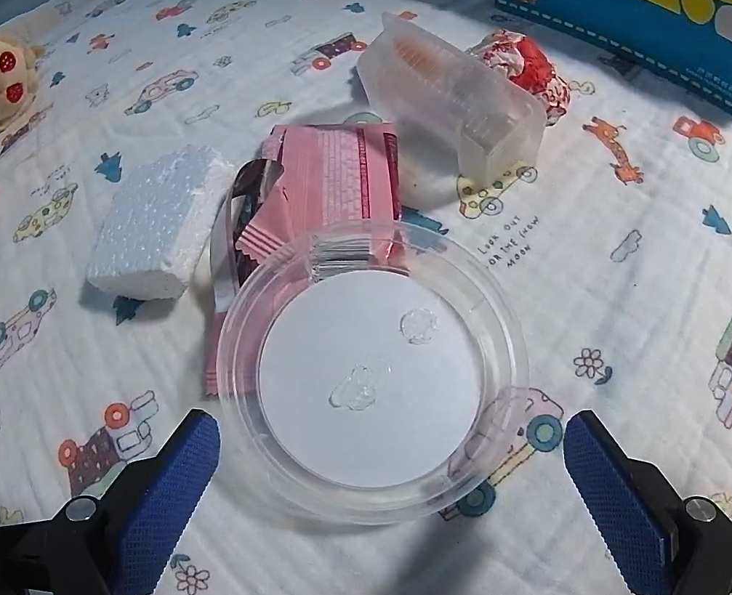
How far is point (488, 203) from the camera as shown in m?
0.188

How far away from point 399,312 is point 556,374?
6.1 centimetres

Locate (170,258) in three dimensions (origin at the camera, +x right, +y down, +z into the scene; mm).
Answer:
(-68, -13, 146)

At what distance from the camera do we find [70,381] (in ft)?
0.524

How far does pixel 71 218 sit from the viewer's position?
205 mm

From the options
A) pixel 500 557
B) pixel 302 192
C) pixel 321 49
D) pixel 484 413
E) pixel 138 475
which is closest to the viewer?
pixel 138 475

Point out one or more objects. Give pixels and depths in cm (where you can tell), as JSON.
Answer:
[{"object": "clear tray", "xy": [455, 98]}, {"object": "pink wrapper", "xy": [331, 185], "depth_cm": 17.4}, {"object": "printed cloth", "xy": [608, 272], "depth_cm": 16.5}, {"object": "foam block", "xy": [157, 229], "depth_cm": 15.5}, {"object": "clear plastic lid", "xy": [371, 374]}]

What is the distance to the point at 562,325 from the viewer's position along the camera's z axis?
0.514ft

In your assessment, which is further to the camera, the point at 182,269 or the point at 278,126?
the point at 278,126

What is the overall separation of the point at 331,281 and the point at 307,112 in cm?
12.0

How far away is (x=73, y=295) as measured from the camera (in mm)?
181

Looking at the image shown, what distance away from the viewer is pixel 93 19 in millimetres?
358

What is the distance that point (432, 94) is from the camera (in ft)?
0.553

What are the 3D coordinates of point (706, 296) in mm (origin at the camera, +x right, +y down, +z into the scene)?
(146, 0, 153)

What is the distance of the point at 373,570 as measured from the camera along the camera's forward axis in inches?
4.77

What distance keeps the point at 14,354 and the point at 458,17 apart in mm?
349

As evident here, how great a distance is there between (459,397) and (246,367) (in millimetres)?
73

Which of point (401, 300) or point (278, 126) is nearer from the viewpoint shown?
point (401, 300)
